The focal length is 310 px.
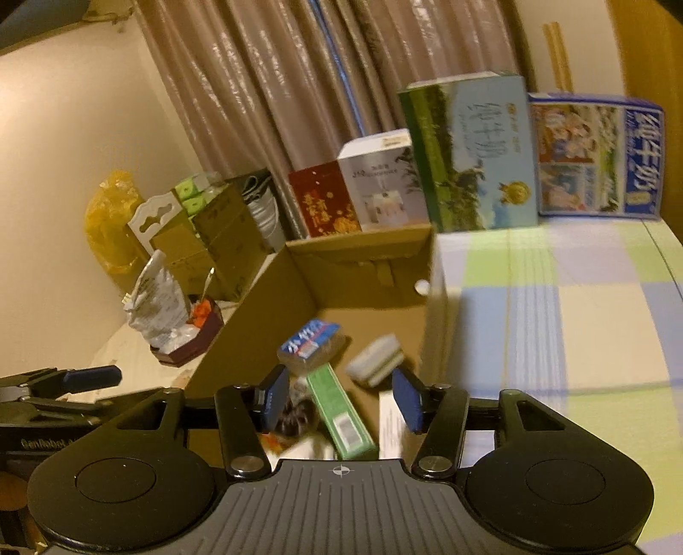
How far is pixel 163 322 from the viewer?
3.423 ft

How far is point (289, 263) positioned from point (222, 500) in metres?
0.416

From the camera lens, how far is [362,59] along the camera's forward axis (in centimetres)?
109.3

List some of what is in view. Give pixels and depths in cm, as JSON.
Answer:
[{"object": "small white lidded container", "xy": [376, 361], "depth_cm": 33.7}, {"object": "blue dental floss box", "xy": [311, 343], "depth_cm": 39.8}, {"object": "open cardboard box", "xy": [255, 316], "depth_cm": 38.4}, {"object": "green carton", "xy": [341, 414], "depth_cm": 29.0}]

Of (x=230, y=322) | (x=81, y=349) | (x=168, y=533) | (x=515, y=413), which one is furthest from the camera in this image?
(x=81, y=349)

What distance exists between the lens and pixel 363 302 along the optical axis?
1.546 feet

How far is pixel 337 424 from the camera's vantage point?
0.927 feet

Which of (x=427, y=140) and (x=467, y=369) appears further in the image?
(x=427, y=140)

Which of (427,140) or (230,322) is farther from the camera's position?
(427,140)

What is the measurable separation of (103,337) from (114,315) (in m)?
0.135

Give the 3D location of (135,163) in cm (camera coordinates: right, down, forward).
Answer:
(-115.0, -74.7, 142.4)

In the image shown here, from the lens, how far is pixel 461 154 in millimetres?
452

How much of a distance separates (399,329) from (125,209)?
137.8cm

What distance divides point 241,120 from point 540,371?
67.58 inches

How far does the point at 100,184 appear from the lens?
1.242m

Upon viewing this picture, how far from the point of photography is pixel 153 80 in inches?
54.14

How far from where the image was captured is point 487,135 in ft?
1.364

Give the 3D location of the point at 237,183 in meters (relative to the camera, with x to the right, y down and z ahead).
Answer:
(-0.507, -0.559, 1.462)
